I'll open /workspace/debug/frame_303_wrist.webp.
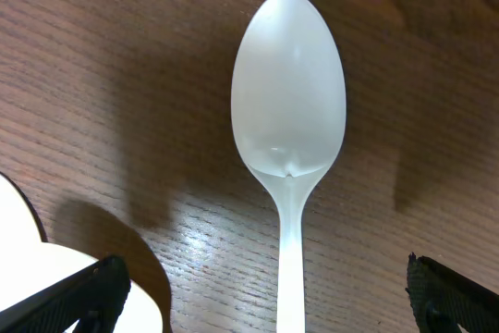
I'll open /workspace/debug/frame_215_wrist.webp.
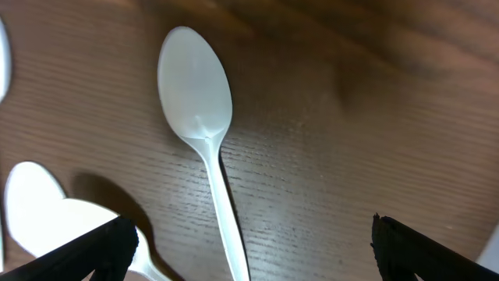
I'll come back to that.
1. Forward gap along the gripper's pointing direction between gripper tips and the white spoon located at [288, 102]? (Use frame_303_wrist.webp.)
2.7 cm
